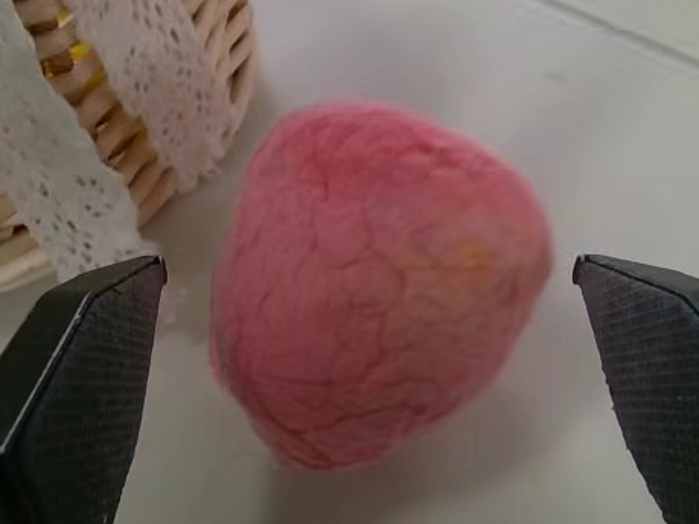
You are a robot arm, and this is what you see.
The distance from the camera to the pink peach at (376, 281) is 3.4 inches.
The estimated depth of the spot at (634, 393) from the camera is 3.4 inches.
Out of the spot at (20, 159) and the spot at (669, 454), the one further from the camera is the spot at (20, 159).
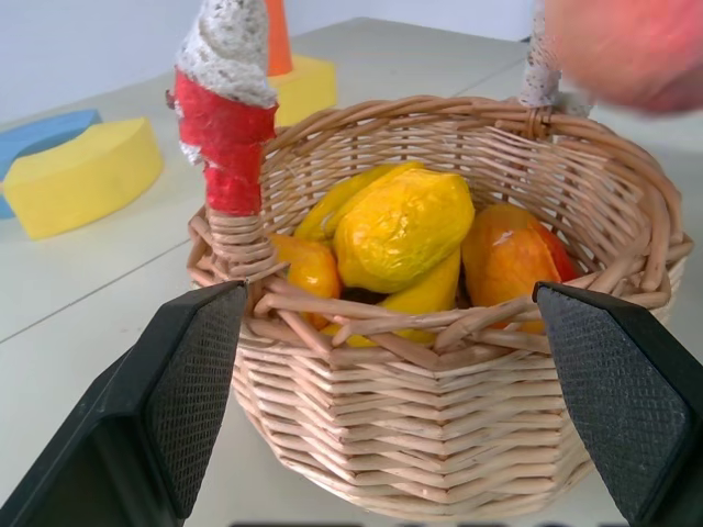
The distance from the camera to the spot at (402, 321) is 4.3 inches.
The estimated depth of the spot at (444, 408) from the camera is 4.8 inches.
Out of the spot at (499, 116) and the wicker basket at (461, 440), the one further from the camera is the spot at (499, 116).
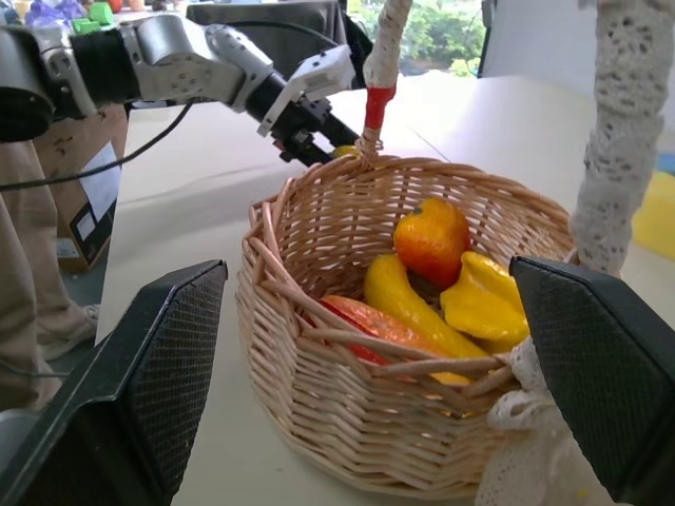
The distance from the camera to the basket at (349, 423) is 6.9 inches.
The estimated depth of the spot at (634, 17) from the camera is 3.8 inches.
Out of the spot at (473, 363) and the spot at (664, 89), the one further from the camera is the spot at (473, 363).
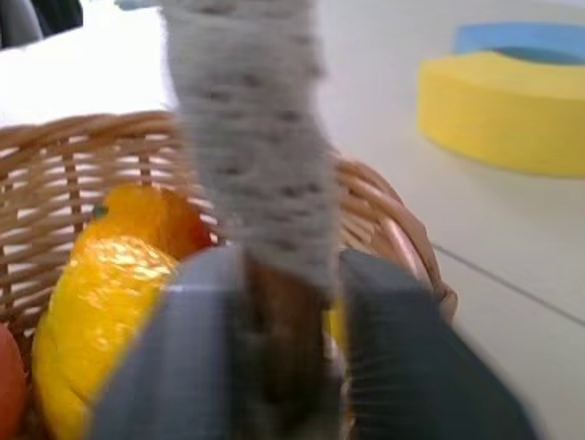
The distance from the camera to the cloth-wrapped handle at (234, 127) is 2.6 inches.
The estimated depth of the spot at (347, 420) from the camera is 3.3 inches.
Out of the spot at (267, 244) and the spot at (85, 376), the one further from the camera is the spot at (85, 376).
